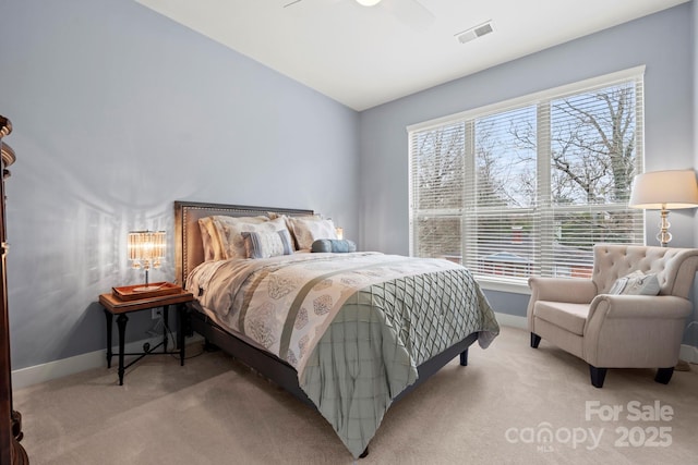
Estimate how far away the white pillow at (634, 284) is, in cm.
217.7
